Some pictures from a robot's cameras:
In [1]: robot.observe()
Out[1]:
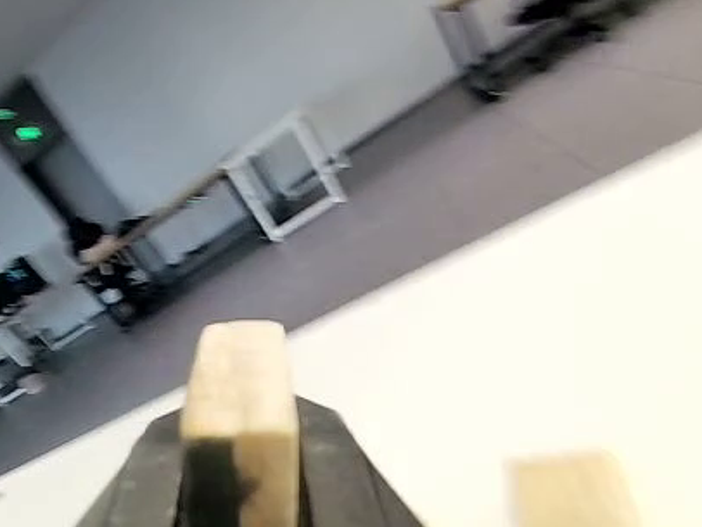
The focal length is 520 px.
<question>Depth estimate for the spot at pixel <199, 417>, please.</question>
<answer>approximately 6.1 cm</answer>
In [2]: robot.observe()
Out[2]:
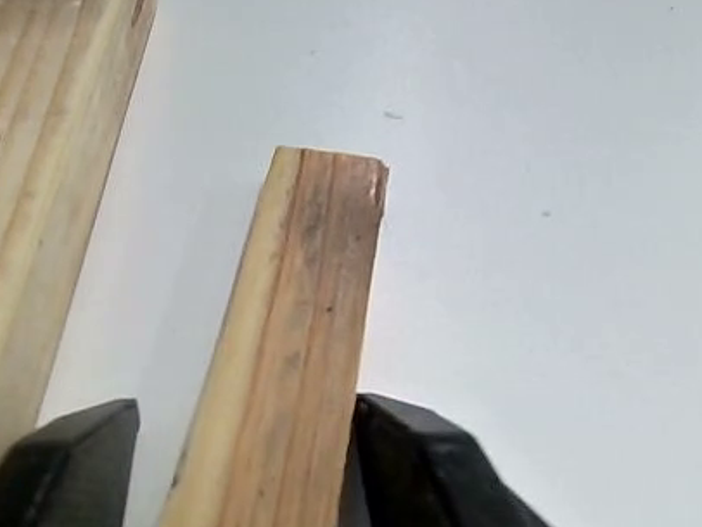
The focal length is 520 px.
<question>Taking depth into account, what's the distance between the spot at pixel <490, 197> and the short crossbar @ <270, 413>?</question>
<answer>approximately 8.2 cm</answer>
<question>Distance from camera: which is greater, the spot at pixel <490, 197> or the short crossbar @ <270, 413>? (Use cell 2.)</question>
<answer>the spot at pixel <490, 197></answer>
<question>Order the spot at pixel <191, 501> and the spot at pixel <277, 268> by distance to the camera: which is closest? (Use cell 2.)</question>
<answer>the spot at pixel <191, 501></answer>
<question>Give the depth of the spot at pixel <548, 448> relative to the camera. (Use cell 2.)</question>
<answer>approximately 10.6 cm</answer>
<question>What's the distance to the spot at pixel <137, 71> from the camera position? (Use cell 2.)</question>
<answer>approximately 15.1 cm</answer>
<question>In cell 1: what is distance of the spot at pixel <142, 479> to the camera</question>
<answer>approximately 6.3 cm</answer>
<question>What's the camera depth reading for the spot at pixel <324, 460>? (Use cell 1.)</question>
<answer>approximately 6.9 cm</answer>
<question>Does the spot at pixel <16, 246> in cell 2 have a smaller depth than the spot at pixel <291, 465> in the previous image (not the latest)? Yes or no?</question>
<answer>no</answer>
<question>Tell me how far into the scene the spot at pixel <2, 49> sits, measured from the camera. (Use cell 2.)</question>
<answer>approximately 11.7 cm</answer>
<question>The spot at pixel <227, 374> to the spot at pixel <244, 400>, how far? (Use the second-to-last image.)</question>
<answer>approximately 0.7 cm</answer>
